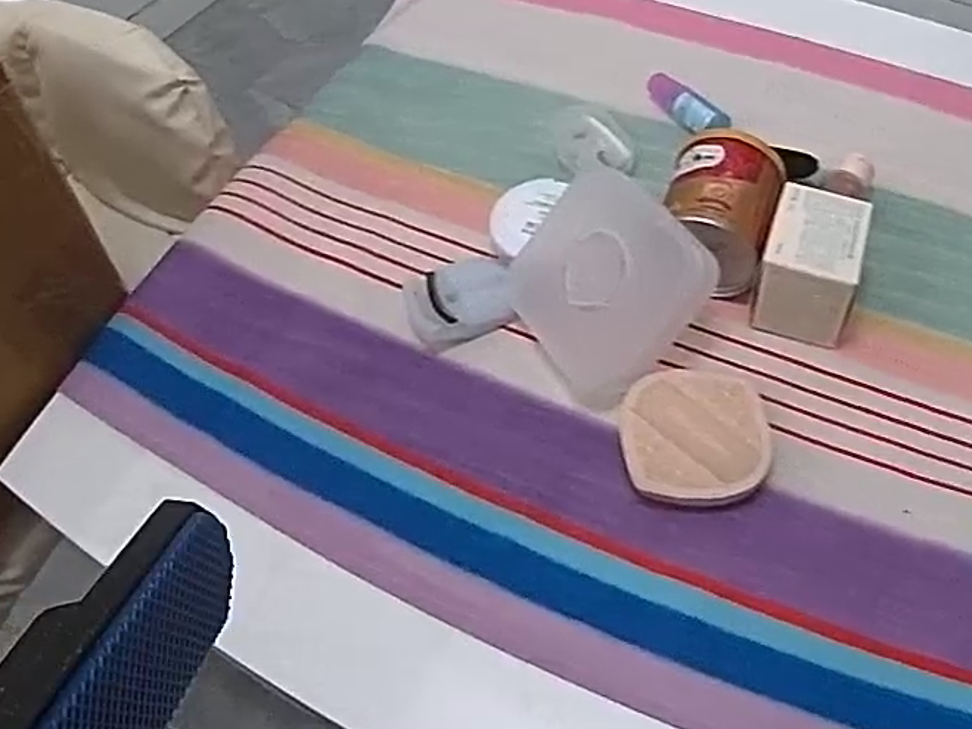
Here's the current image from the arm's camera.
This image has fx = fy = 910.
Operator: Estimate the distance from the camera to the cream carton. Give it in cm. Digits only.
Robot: 38.9
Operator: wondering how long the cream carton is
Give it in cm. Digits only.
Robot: 7.0
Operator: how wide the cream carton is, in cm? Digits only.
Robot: 4.4
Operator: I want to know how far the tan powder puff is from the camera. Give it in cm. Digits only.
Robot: 37.4
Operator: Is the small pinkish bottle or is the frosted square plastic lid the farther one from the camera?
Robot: small pinkish bottle
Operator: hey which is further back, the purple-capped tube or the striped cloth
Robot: purple-capped tube
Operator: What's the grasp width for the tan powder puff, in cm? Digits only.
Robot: 6.5
